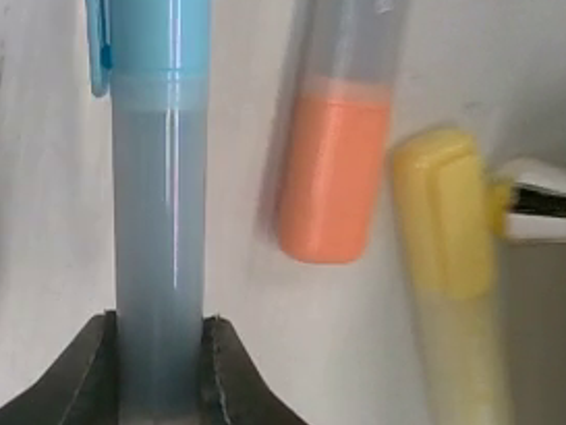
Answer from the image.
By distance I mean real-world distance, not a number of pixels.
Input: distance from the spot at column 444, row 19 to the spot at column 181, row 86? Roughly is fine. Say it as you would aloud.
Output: twelve centimetres
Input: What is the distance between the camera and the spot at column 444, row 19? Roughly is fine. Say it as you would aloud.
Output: twenty-two centimetres
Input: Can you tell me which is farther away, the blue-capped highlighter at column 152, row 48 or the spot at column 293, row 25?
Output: the spot at column 293, row 25
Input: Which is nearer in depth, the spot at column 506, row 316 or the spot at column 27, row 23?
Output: the spot at column 27, row 23
